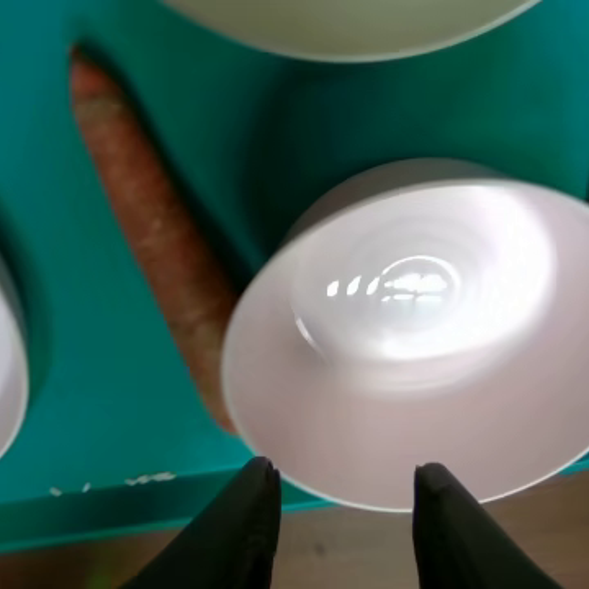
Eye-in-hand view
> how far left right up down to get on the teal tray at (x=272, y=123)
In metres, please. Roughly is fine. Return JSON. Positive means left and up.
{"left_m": 0.02, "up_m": 0.05}
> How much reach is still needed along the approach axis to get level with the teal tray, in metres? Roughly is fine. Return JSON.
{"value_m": 0.09}
